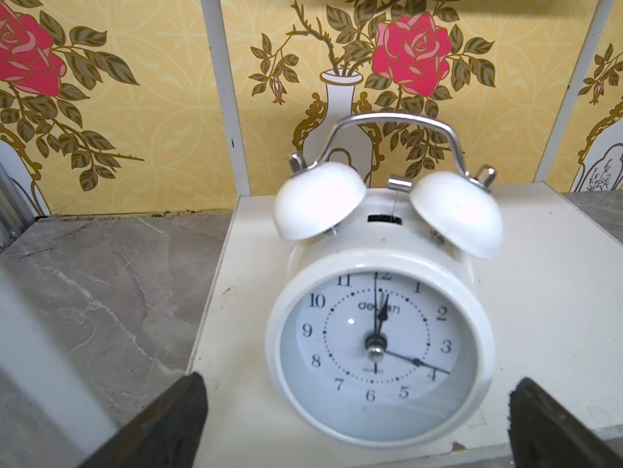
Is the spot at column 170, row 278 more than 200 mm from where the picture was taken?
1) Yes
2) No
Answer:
1) Yes
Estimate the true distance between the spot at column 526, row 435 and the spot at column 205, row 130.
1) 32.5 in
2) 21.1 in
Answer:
2) 21.1 in
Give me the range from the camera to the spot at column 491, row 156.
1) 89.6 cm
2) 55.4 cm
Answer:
2) 55.4 cm
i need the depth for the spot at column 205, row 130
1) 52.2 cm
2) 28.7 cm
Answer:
1) 52.2 cm
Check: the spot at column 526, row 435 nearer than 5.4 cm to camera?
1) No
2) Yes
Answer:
1) No
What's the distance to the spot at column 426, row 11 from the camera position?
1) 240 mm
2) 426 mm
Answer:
2) 426 mm
